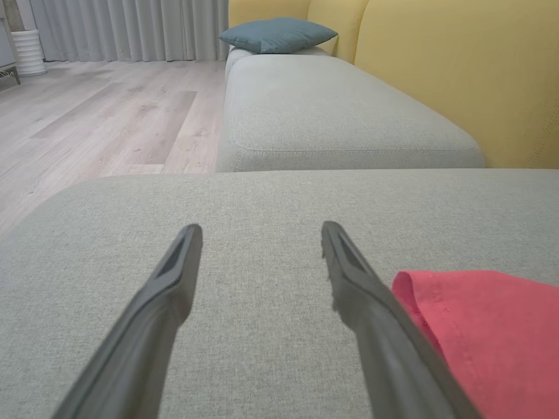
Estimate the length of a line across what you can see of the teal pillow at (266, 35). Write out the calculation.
Real span: about 63.7 cm
Edges: (220, 35), (336, 35)
Apparent span = 336 - 220 = 116 px
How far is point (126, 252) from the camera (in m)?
0.290
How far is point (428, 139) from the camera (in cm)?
62.7
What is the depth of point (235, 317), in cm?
22.7
